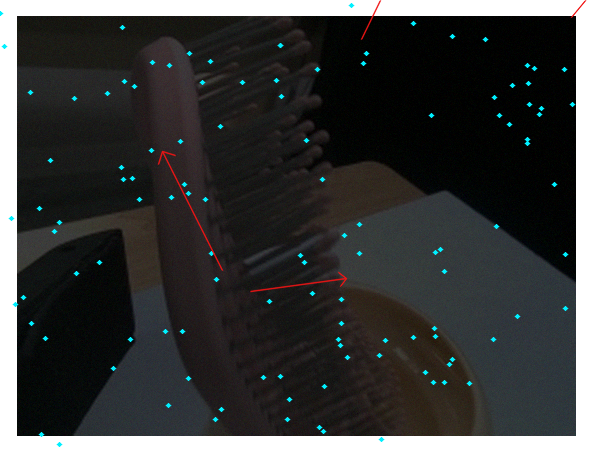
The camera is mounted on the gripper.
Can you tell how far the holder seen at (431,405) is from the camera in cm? 18.1 centimetres
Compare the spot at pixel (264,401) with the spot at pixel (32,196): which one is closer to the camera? The spot at pixel (264,401)
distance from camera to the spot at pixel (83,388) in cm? 7.7 centimetres
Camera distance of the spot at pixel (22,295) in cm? 6.7 centimetres
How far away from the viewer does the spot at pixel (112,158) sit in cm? 161.6 centimetres
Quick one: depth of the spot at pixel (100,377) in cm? 8.2 centimetres
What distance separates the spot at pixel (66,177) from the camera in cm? 146.3 centimetres
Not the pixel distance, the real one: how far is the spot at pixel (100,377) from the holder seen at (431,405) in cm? 14.1 centimetres
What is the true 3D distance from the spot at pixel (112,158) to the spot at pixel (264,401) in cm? 168.0 centimetres
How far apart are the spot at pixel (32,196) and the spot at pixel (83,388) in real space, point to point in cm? 147.8 centimetres
